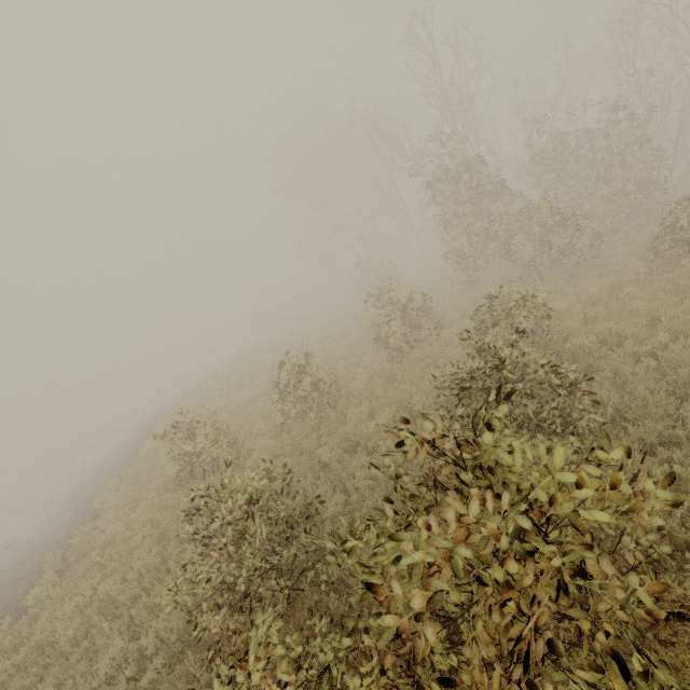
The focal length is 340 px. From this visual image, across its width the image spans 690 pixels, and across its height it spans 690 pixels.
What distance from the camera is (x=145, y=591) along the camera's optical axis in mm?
6695

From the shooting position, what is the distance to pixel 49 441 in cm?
2327

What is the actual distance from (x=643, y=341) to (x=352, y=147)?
27.6 m

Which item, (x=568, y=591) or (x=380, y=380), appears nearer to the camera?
(x=568, y=591)

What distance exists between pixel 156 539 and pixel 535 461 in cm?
827

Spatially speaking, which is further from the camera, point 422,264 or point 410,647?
point 422,264

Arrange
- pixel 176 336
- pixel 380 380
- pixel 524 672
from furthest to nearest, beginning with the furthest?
1. pixel 176 336
2. pixel 380 380
3. pixel 524 672

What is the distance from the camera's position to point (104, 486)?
1138 centimetres

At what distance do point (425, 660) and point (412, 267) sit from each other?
910 inches

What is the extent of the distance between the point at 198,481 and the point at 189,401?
281 inches

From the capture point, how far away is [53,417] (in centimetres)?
3170

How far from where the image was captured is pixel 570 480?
6.70ft

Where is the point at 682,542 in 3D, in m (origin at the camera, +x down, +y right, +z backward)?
(2.30, 3.94, -4.02)

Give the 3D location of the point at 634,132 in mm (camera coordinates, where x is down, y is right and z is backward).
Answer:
(-7893, 10731, -12789)

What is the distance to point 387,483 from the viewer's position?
21.4ft

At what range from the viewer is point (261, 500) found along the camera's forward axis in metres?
4.88

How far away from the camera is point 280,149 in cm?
3084

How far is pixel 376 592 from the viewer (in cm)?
203

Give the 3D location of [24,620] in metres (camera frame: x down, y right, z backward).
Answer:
(5.70, -6.63, -7.13)

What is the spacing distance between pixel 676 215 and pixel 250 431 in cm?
1360

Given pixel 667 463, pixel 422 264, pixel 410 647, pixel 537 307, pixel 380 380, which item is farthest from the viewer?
pixel 422 264
